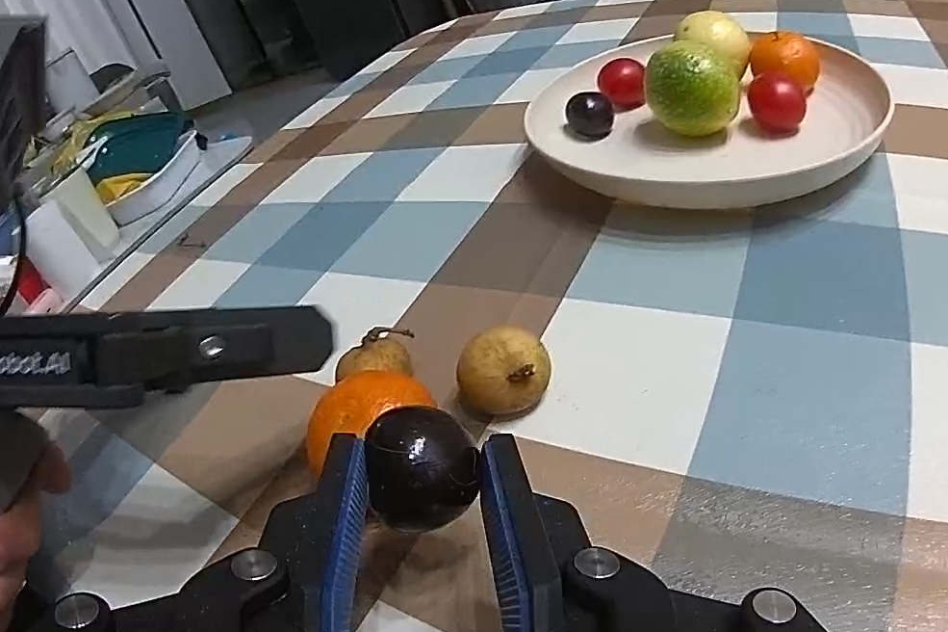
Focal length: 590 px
> If you read the photo like a line of Hebrew text, does the plate at [641, 161] come before or after the middle?
before
> To carry the yellow fruit at [501, 370] over to the orange at [775, 52], should the arm head toward the right side of the frame?
yes
> If you rotated this photo by 180 degrees, would the green fruit at [689, 83] be the lower of the two, compared with the yellow fruit at [501, 370]?
yes
